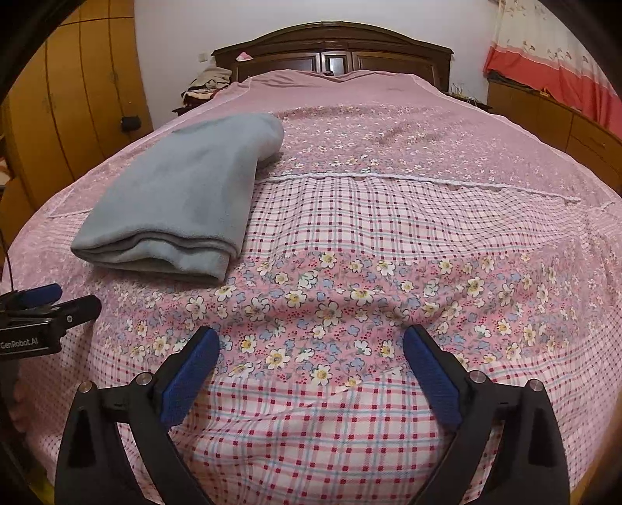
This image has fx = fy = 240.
which of the surface at (328, 389) and the surface at (323, 316) does the camera see from farther away
Answer:
the surface at (323, 316)
How much deeper does the surface at (212, 186) sit in the image than the surface at (318, 439)? Roughly is fine.
Answer:
71 mm
At what distance from the camera does the surface at (275, 403) appear? Roughly is fine.
Answer:
101 mm
In this picture, how far from the camera is the surface at (236, 257)? Roughly is fine.
Answer:
153 mm
